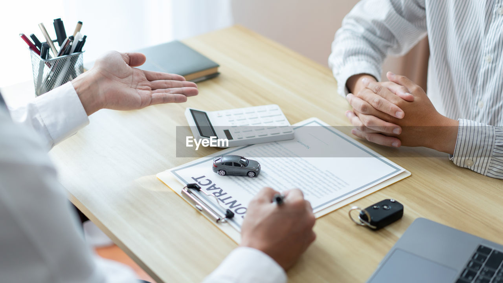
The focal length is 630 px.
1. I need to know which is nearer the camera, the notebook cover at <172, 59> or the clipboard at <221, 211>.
The clipboard
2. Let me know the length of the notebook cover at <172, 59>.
21.1 cm
